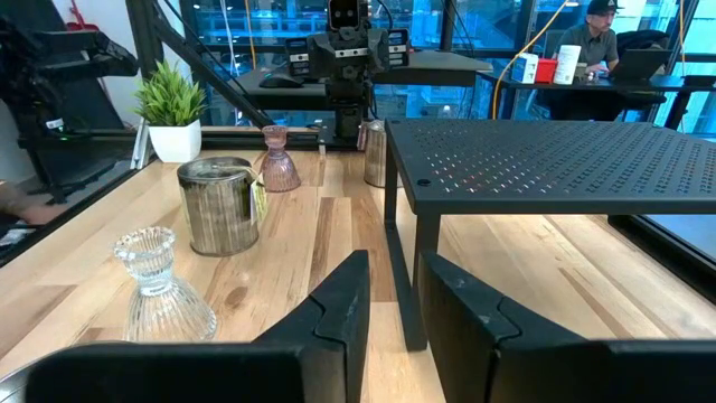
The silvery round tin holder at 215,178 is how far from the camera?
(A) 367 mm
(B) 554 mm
A
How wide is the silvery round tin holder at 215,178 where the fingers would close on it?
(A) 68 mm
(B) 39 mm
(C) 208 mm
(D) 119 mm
A
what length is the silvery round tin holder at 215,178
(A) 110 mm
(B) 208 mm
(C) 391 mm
A
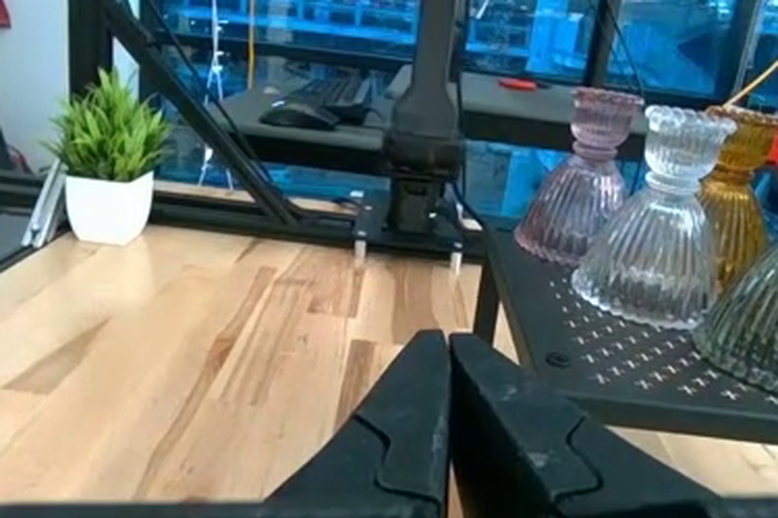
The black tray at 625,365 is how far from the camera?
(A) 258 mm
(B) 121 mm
A
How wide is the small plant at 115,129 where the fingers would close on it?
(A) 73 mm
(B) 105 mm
B
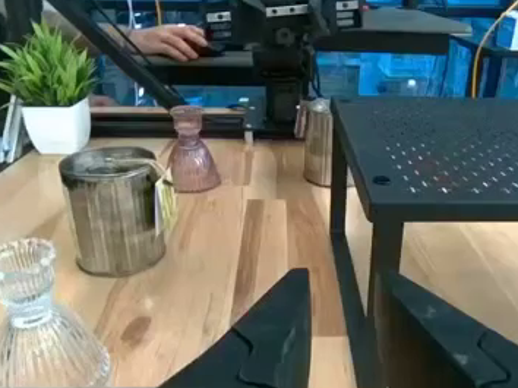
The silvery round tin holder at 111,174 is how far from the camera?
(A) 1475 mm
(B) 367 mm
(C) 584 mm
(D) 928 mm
B
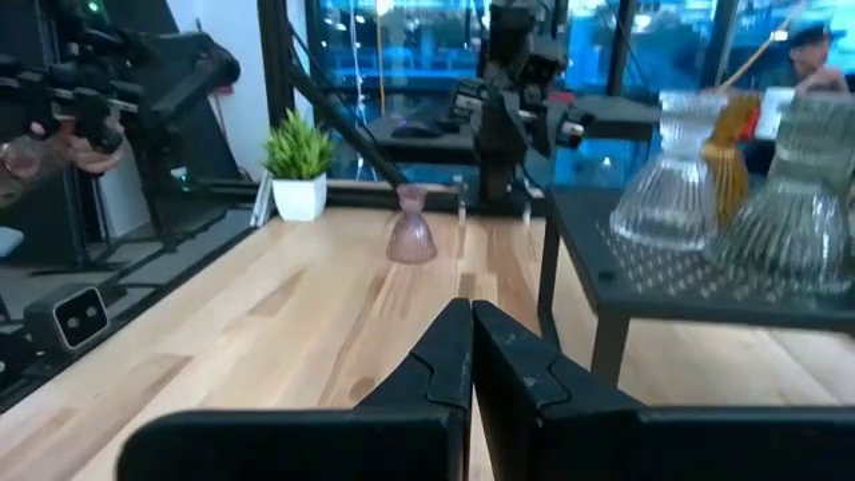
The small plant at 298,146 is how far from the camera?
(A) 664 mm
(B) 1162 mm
A
